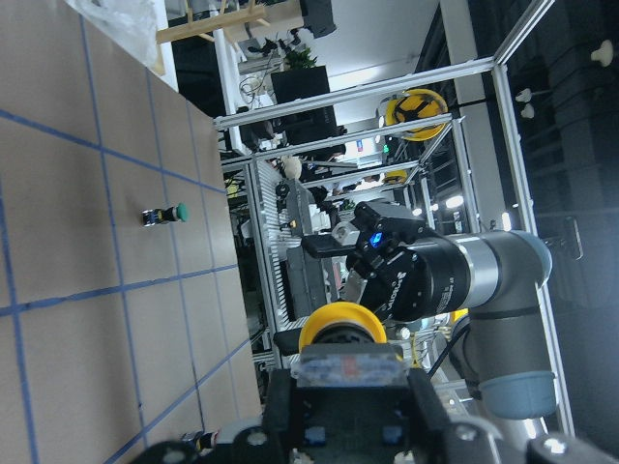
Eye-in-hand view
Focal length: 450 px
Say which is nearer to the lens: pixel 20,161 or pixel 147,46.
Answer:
pixel 20,161
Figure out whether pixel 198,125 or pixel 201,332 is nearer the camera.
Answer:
pixel 201,332
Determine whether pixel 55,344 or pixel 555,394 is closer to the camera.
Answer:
pixel 555,394
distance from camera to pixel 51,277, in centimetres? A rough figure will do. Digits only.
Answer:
60
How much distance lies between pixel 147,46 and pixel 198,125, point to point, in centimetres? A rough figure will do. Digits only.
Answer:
31
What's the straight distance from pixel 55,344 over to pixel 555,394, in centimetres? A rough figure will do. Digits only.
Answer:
59
